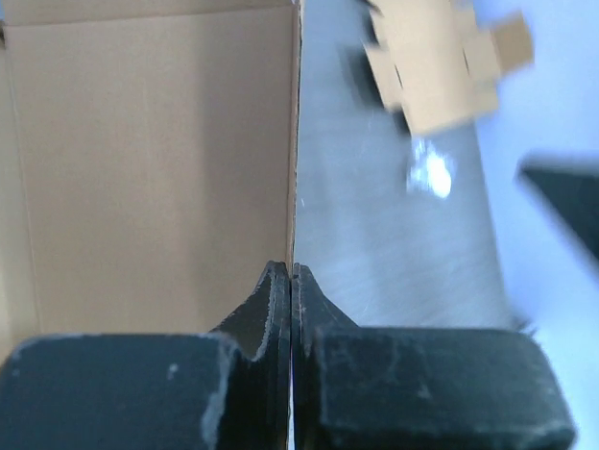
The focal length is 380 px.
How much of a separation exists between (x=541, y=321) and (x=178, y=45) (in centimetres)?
73.7

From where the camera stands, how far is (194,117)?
18.9 centimetres

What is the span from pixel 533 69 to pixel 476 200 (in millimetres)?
229

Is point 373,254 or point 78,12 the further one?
point 373,254

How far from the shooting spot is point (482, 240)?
0.630 metres

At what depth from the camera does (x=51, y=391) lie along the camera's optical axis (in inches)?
1.19

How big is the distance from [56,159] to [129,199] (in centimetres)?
5.0

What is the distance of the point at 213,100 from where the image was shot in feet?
0.612

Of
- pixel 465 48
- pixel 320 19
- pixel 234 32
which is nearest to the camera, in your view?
pixel 234 32

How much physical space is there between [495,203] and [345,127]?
13.46 inches

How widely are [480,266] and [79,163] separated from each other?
1.968 ft

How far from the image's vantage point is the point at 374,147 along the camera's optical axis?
526 mm

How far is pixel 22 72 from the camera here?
0.204 meters

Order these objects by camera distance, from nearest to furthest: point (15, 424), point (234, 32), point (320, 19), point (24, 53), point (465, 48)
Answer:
point (15, 424) → point (234, 32) → point (24, 53) → point (320, 19) → point (465, 48)

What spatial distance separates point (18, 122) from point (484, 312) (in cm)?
64.7

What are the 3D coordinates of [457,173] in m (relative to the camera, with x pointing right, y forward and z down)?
(0.257, 0.613, -0.083)

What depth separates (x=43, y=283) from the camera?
8.61 inches

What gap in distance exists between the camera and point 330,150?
488 mm

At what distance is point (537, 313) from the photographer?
673 mm

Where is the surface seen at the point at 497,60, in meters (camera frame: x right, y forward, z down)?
(0.342, 0.647, -0.284)

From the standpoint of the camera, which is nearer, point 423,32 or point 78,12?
point 78,12

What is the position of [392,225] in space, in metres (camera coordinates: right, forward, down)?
(0.129, 0.529, 0.001)

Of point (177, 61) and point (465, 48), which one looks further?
point (465, 48)
